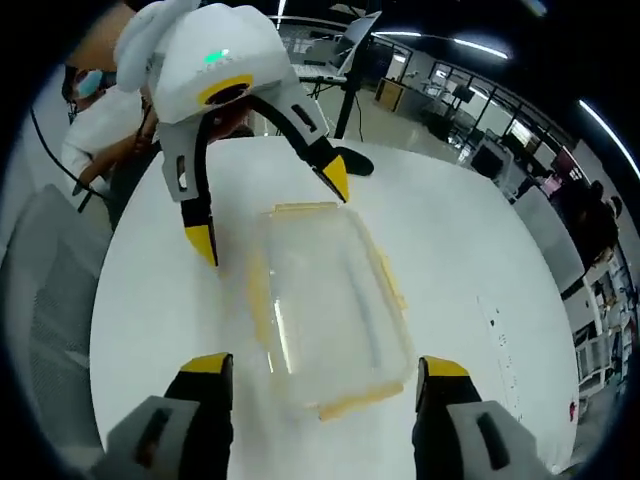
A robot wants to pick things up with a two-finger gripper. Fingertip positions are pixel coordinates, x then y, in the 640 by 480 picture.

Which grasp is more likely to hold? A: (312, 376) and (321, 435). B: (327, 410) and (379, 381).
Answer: A

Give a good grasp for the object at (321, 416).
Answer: [[345, 377], [356, 415]]

